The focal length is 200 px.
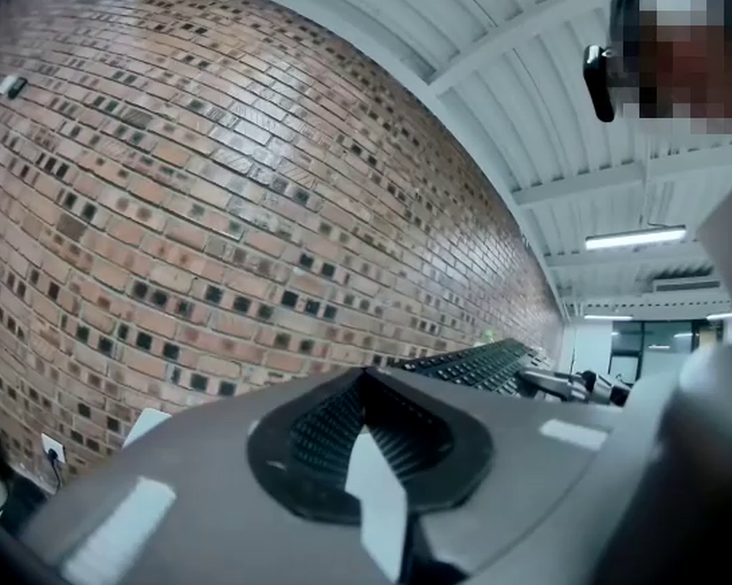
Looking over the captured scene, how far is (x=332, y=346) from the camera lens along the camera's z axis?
650 mm

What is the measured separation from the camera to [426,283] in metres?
0.900

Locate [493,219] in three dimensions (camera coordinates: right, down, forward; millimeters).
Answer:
(993, -546, 1364)

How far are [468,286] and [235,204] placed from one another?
1176 mm

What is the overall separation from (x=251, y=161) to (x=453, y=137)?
128.9cm

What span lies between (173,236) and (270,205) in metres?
0.278

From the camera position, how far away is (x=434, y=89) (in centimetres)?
96.4

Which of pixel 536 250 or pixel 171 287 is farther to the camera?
pixel 536 250

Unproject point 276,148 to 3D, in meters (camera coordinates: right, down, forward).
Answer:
(-0.281, -0.448, 0.505)

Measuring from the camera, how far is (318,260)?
611 mm

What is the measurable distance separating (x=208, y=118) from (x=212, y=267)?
465 mm

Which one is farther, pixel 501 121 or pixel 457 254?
pixel 501 121

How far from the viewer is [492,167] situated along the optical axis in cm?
143.6

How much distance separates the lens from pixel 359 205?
0.686 meters

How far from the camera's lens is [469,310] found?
3.726ft

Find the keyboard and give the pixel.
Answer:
(473, 364)

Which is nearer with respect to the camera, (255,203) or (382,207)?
(255,203)

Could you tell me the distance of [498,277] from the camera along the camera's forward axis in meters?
1.401
